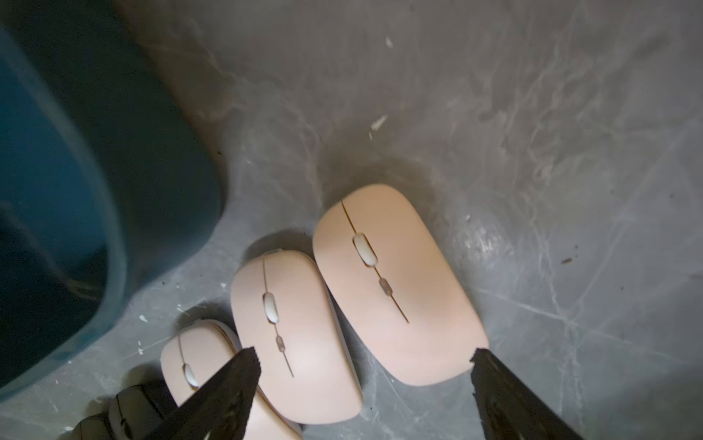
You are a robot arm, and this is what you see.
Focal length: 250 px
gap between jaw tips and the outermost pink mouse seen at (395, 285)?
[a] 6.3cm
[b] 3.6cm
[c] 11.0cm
[b]

